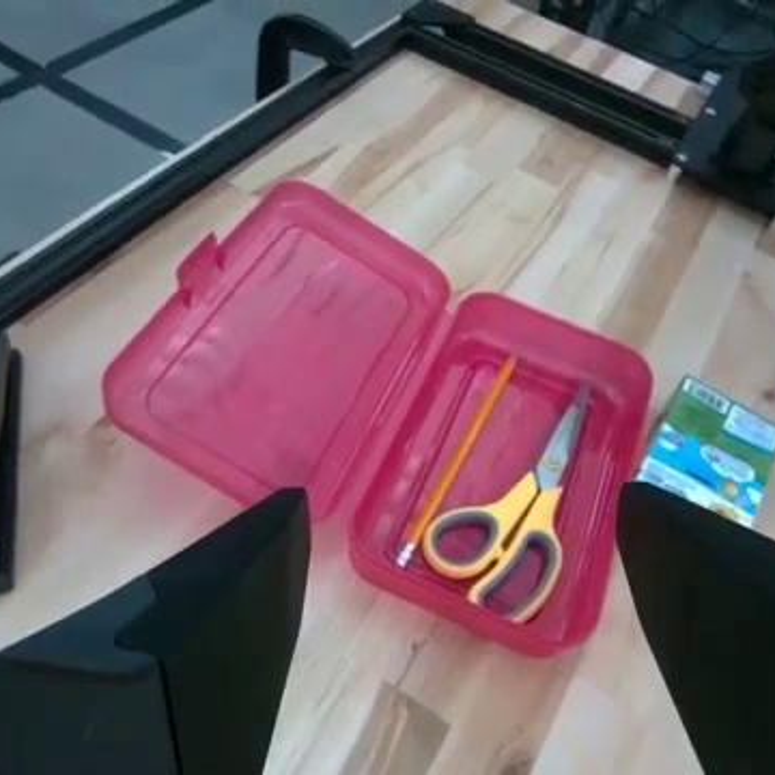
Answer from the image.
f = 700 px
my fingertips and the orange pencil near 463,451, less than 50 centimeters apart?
yes

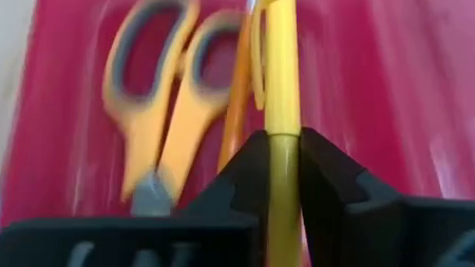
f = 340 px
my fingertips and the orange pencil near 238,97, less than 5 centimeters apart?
yes

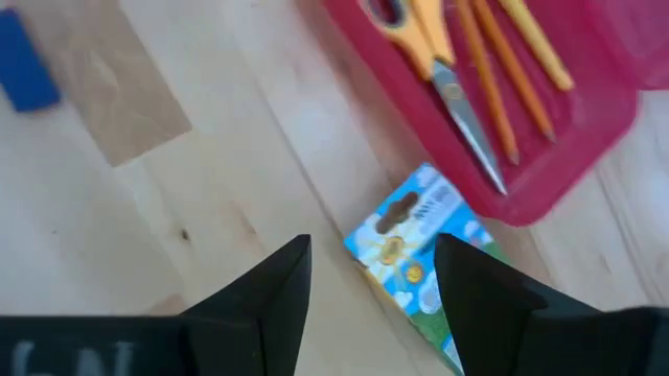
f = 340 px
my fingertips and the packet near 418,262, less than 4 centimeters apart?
no

